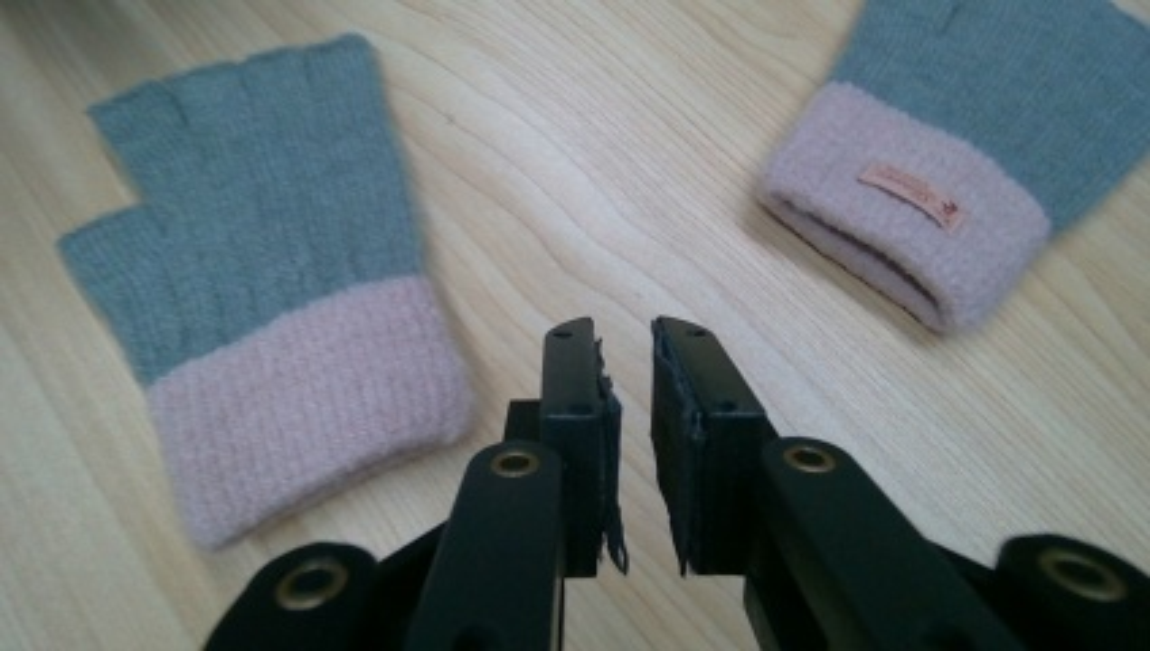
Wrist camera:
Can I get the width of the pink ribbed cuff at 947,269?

The width of the pink ribbed cuff at 947,269 is 2.2in.

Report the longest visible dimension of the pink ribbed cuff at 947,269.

Judging from the image, the pink ribbed cuff at 947,269 is about 3.3in long.

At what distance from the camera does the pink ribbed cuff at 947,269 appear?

The distance between the camera and the pink ribbed cuff at 947,269 comes out to 7.0in.

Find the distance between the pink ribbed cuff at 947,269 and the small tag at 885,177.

The pink ribbed cuff at 947,269 and the small tag at 885,177 are 1.4in apart.

